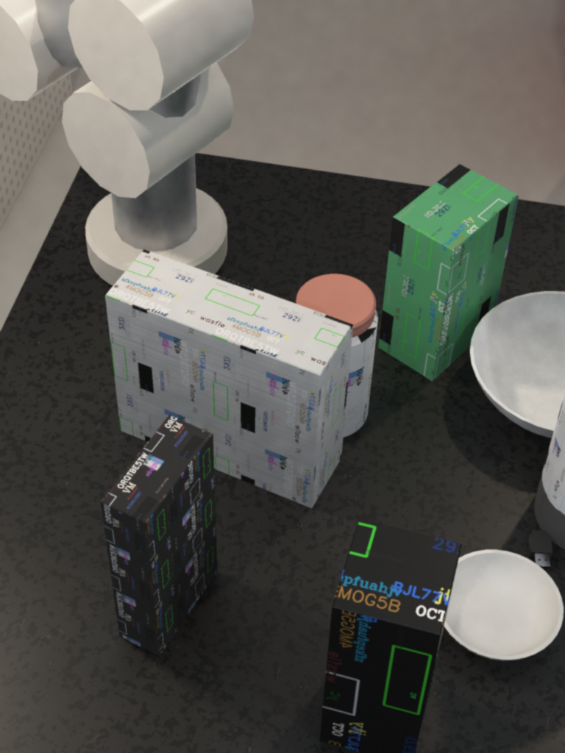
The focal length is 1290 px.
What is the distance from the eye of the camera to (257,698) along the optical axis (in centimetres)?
96.4

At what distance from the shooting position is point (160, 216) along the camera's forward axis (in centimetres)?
120.6

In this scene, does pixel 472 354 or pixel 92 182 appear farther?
pixel 92 182

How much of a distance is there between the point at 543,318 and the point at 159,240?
369 millimetres

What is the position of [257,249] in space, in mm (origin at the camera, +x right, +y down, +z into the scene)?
(-25, -127, 1293)

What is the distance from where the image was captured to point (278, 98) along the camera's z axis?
277.0 centimetres

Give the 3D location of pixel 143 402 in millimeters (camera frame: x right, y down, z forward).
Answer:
(-117, 22, 1086)

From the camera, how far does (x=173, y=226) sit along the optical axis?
1221 millimetres

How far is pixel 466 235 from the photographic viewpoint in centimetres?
107.1

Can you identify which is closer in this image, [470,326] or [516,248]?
[470,326]

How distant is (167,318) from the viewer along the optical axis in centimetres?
99.3

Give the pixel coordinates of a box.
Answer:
(162,533)

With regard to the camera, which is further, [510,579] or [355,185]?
[355,185]

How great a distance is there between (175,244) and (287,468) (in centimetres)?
29.2

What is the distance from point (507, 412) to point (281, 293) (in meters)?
0.272

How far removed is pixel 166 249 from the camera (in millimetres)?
1239

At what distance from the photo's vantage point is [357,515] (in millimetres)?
1078

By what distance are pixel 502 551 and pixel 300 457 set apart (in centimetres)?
17.8
